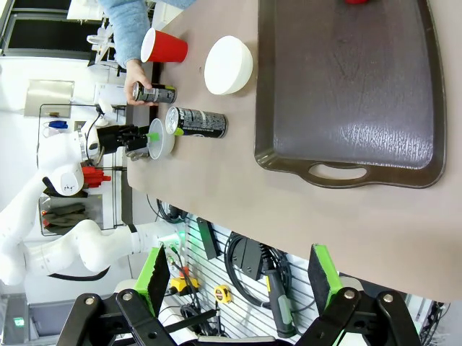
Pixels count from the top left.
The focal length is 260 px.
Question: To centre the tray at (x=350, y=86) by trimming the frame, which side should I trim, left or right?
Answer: left

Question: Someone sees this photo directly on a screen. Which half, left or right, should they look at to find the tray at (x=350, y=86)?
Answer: right

